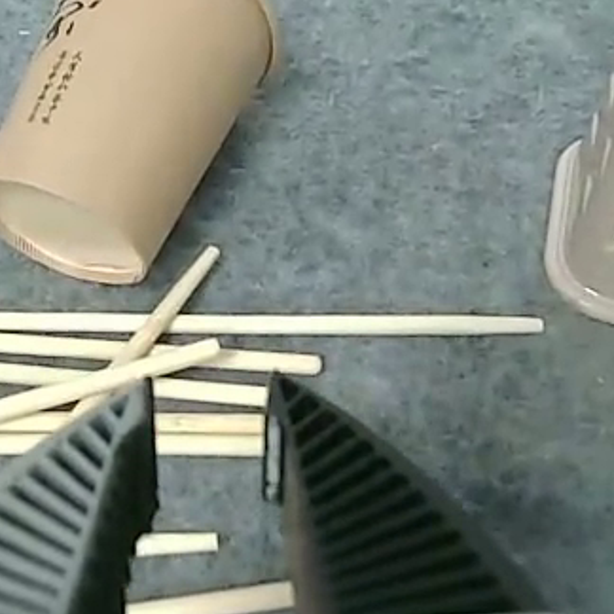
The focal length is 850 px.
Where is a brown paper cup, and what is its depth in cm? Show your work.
Pixel: (160, 44)
Edges: (31, 61), (221, 142)
Span in the image = sqrt((221 - 31)^2 + (142 - 61)^2) = 207 px
Actual span: about 5.5 cm
Depth = focal length * actual span / span in the image = 850 * 5.5 / 207 = 22.6 cm
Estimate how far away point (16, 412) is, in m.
0.218
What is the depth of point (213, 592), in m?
0.199
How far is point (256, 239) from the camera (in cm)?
25.4
